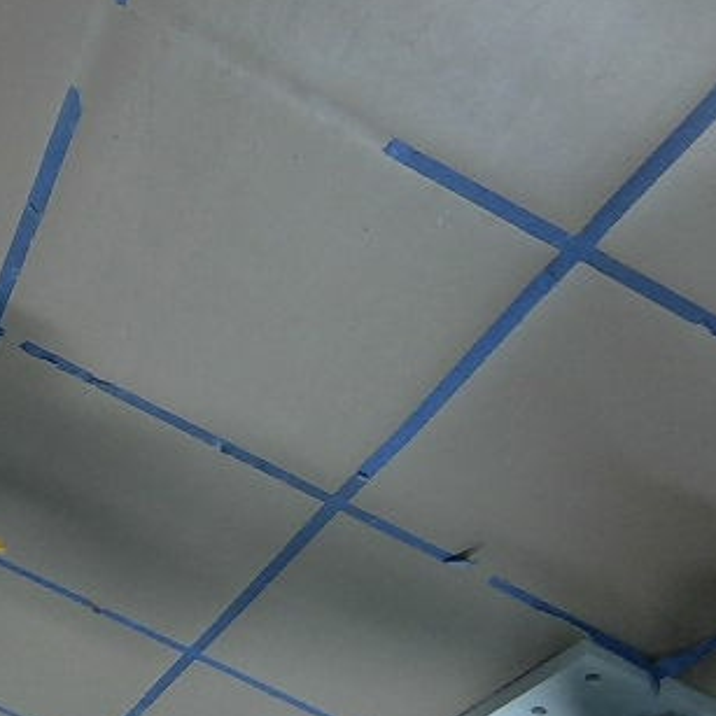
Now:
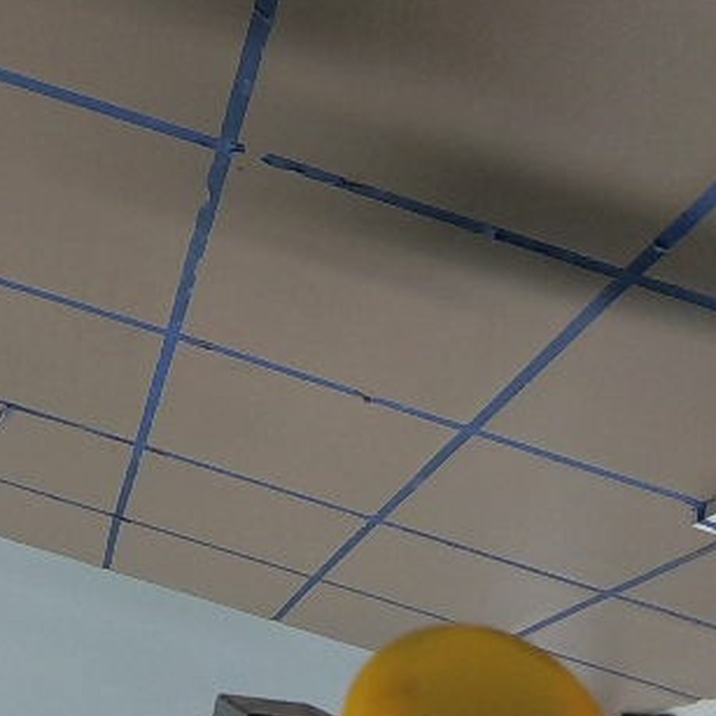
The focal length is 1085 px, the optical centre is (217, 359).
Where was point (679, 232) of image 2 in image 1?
[379, 463]
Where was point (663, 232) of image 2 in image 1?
[365, 461]
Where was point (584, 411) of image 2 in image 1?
[297, 641]
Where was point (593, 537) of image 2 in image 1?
out of view
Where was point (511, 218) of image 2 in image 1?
[238, 432]
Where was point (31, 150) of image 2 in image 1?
out of view
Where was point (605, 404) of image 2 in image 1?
[315, 635]
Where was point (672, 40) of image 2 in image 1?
[372, 285]
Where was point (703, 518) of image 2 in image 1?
out of view
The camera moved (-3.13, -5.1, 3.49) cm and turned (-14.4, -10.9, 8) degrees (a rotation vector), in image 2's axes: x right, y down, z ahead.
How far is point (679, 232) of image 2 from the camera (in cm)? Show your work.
Match in image 1: (379, 463)
Lens distortion: small
Corrected for the turn = (379, 463) rotated by (14.4, 10.9, -8) degrees = (596, 147)
Parallax in y = 147 − 232 = -85 px
Pixels from centre = 147 − 359 = -212 px
Depth = (focal length × move down − pixels from centre × move ahead) / parallax = (1085 × (-5.1) − (-212) × 3.49) / (-85) = (-5533.5 − (-739.88)) / (-85) = -4793.62 / (-85) = 56.4 cm
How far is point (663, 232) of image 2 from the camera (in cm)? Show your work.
Match in image 1: (365, 461)
Lens distortion: small
Corrected for the turn = (365, 461) rotated by (14.4, 10.9, -8) degrees = (581, 147)
Parallax in y = 147 − 232 = -85 px
Pixels from centre = 147 − 359 = -212 px
Depth = (focal length × move down − pixels from centre × move ahead) / parallax = (1085 × (-5.1) − (-212) × 3.49) / (-85) = (-5533.5 − (-739.88)) / (-85) = -4793.62 / (-85) = 56.4 cm
